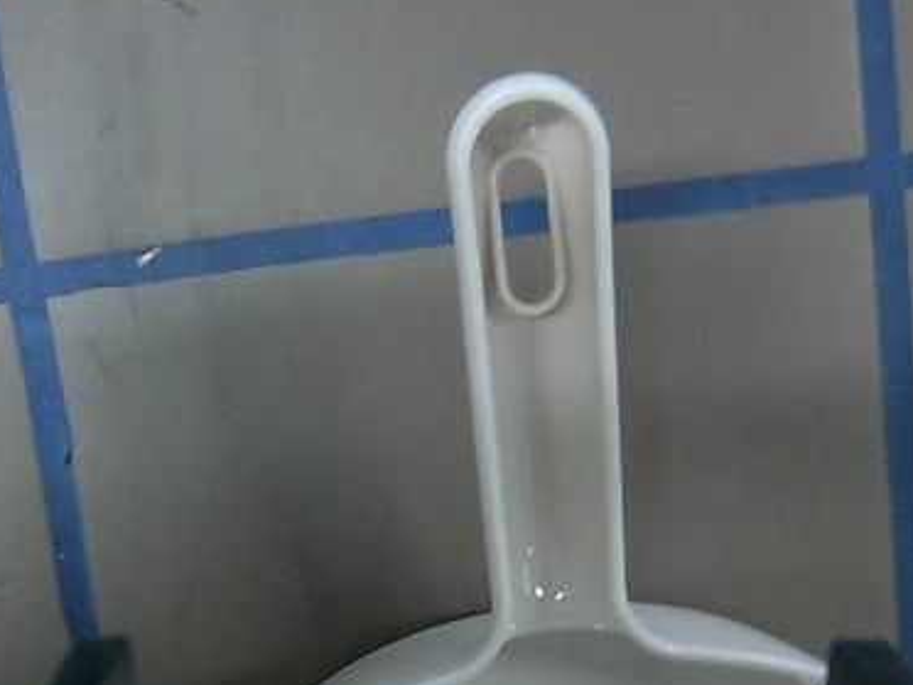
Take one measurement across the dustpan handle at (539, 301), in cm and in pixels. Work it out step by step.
True span ≈ 15.3 cm
Edges: (522, 74), (564, 628)
Span in pixels = √((564 − 522)² + (628 − 74)²) = 556 px
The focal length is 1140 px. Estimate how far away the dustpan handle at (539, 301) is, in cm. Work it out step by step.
Distance from the camera = focal length × true span / span in pixels = 1140 × 15.3 / 556 = 31.4 cm
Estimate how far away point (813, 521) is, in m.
0.317
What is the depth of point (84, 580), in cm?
32.1
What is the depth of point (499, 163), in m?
0.307
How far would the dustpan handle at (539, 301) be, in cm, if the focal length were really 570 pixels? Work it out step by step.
Distance from the camera = focal length × true span / span in pixels = 570 × 15.3 / 556 = 15.7 cm
